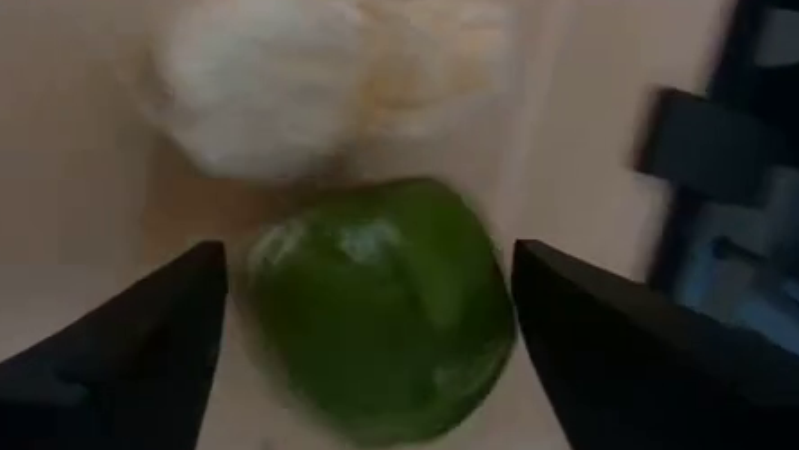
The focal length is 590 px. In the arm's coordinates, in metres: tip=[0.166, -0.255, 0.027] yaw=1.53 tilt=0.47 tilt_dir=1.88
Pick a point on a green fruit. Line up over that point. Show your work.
Green fruit: at (380, 301)
Spot straight below the gripper: (374, 263)
Offset right in the picture ≈ -0.007 m
Offset up in the picture ≈ 0.000 m
Picture right, in the arm's axes = (cos(yaw), sin(yaw)) = (cos(1.53), sin(1.53)) = (0.041, 0.999)
Picture up, in the arm's axes = (-sin(yaw), cos(yaw)) = (-0.999, 0.041)
Move = offset right · picture right + offset up · picture up = -0.007 · (0.041, 0.999) + 0.000 · (-0.999, 0.041) = (0.000, -0.007) m
Target = tip + move = (0.166, -0.255) + (0.000, -0.007) = (0.166, -0.262) m
Length of the move = √(0.000² + (-0.007)²) = 0.007 m
Lined up already (within 0.02 m)? 0.007 < 0.02, so yes
